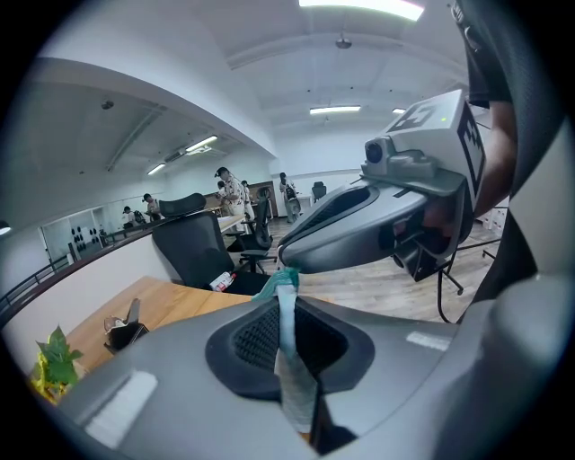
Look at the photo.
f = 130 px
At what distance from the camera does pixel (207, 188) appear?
4.53 m

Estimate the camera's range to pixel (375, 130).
3.30 m

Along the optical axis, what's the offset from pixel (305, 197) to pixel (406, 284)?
-3.05 m

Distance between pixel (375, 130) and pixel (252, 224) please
4.69 m

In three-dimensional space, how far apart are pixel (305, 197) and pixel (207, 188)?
3.62 m

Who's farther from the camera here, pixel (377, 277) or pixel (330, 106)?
pixel (330, 106)

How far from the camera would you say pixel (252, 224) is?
2.09 m

